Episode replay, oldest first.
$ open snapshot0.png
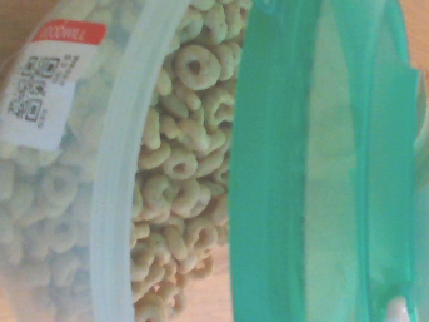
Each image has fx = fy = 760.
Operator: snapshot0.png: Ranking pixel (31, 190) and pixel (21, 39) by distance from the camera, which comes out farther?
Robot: pixel (21, 39)
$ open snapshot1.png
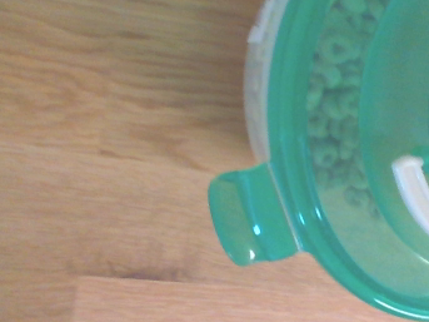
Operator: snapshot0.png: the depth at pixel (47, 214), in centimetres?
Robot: 17.0 cm
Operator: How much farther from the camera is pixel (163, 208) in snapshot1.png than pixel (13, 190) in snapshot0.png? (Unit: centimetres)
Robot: 15.5 cm
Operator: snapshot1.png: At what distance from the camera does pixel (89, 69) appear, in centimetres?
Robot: 30.8 cm
